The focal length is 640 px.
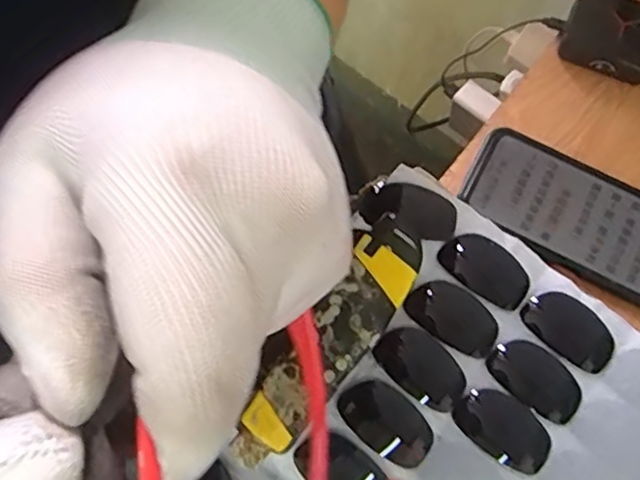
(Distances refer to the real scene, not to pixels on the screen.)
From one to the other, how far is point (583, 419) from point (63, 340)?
31.8cm

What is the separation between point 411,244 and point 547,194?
17.4cm

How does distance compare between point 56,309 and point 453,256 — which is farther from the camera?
point 453,256

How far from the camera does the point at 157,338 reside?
115 mm

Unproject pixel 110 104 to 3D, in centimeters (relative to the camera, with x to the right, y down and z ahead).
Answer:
(-4.6, -3.0, 14.0)

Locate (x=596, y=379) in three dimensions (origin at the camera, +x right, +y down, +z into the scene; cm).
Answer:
(15.9, 8.0, 36.7)

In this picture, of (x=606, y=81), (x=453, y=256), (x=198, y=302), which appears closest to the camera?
(x=198, y=302)

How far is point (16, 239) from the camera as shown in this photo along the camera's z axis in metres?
0.136

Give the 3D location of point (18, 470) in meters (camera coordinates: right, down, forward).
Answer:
(-0.061, 0.046, 0.130)

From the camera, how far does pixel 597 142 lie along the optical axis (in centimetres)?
49.6

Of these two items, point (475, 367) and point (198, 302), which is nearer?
point (198, 302)

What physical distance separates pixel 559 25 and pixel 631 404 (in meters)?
0.316

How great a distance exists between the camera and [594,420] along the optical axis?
0.361m

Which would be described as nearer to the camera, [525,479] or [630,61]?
[525,479]

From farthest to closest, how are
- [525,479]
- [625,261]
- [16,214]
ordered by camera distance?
[625,261] > [525,479] > [16,214]

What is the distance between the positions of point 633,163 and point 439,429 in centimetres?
27.4

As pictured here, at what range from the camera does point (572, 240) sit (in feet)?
1.537

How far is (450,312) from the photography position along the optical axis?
1.293 feet

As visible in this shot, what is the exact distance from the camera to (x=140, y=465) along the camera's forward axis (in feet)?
0.390

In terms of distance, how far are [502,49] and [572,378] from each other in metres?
0.374

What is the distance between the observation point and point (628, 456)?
355 mm

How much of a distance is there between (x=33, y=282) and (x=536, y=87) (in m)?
0.468

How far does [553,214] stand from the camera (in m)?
0.477
